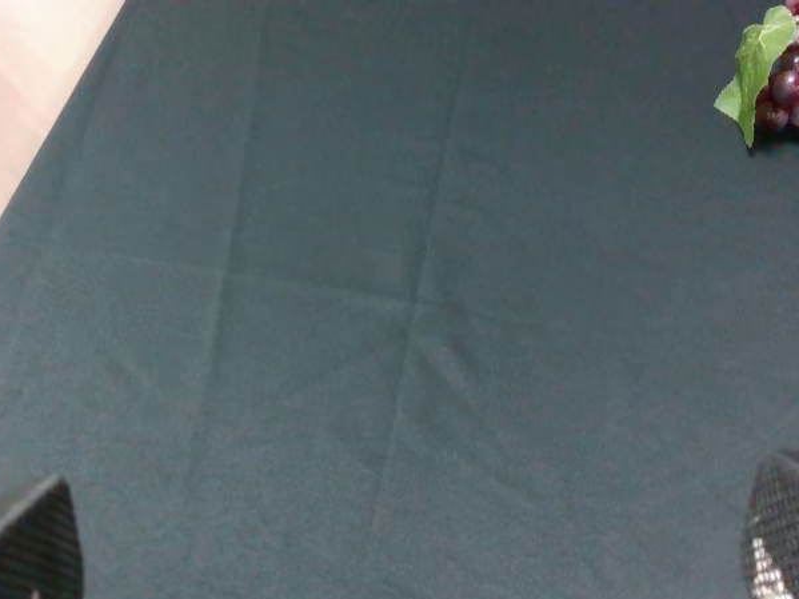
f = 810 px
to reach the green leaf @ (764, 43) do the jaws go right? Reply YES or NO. YES.
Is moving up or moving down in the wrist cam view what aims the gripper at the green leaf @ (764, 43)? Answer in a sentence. Aiming the end effector at the green leaf @ (764, 43) requires, in the camera image, a move up.
